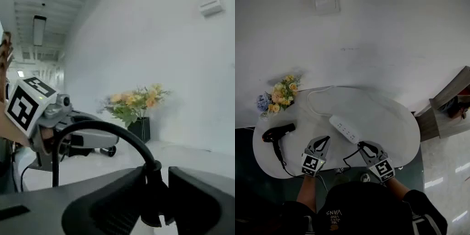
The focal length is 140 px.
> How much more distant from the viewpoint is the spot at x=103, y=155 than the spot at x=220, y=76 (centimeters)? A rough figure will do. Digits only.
23
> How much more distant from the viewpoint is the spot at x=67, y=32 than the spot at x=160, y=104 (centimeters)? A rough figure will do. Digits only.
230
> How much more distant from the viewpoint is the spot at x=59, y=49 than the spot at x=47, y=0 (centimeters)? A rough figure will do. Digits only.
169
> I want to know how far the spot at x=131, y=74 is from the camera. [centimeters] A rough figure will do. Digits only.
85
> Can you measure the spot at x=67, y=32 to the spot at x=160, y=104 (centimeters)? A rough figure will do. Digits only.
336
